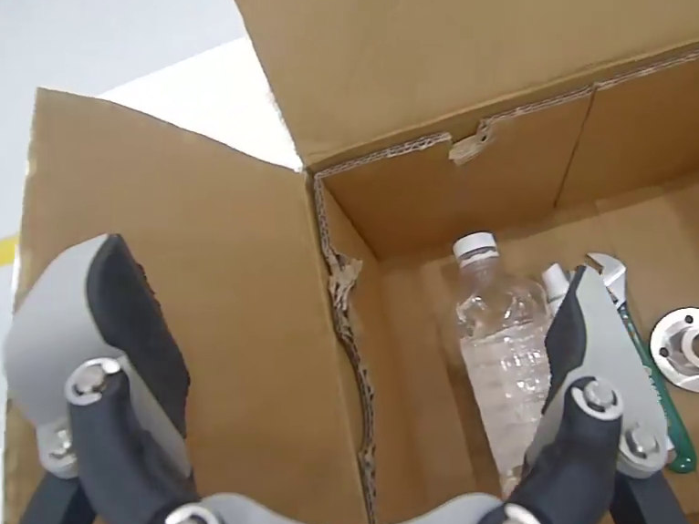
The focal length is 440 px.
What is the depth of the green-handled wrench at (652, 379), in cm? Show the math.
Actual size ≈ 15.3 cm
Endpoints: (603, 253), (688, 472)
Size in the image = √((688 − 603)² + (472 − 253)²) = 235 px
Depth = focal length × actual size ÷ size in the image = 440 × 15.3 ÷ 235 = 28.6 cm
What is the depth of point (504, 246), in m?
0.349
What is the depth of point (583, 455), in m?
0.072
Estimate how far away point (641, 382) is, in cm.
8.6
